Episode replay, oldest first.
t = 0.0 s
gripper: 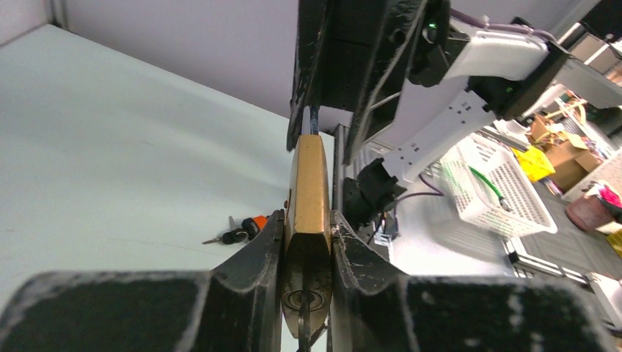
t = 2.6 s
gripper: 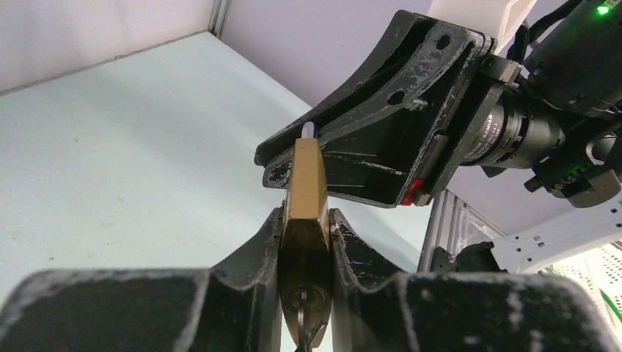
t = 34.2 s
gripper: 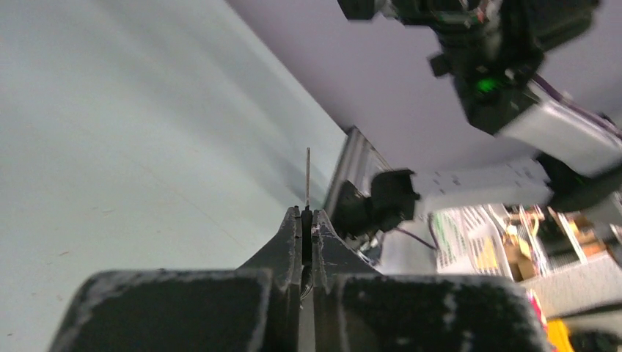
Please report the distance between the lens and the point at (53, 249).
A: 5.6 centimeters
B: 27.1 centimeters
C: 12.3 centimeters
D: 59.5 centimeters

B

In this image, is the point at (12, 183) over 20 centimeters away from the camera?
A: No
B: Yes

B

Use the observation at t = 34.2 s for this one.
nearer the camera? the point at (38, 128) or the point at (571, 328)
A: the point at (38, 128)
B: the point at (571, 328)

A

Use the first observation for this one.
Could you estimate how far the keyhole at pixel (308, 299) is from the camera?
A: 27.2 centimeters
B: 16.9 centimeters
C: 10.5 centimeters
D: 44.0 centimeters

C

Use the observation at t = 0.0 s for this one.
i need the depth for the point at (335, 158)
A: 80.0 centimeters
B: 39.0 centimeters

A

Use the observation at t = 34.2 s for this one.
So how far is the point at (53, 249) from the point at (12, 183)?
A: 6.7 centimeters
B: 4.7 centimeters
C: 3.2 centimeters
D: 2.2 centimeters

A

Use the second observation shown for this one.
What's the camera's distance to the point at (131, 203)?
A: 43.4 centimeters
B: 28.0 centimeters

A

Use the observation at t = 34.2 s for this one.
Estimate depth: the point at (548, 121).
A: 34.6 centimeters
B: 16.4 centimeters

A

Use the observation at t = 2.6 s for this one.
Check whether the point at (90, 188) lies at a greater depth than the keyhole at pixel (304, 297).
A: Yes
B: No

A

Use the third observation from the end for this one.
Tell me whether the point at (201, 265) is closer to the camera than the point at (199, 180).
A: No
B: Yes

B

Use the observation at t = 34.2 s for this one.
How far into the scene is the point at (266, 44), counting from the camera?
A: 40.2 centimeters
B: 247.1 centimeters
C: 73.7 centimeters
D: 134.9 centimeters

C

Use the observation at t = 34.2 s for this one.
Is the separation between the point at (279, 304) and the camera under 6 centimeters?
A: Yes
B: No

A

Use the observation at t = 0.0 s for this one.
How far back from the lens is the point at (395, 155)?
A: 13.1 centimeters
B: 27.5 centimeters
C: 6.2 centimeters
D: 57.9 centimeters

D

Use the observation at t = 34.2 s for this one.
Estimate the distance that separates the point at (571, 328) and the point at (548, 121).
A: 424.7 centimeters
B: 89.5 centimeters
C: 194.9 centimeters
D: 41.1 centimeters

A

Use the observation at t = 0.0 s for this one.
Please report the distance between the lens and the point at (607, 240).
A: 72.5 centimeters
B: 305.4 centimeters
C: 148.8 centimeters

B

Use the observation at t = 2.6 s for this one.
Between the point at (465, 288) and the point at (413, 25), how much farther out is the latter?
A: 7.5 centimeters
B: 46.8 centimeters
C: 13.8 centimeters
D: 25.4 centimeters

C

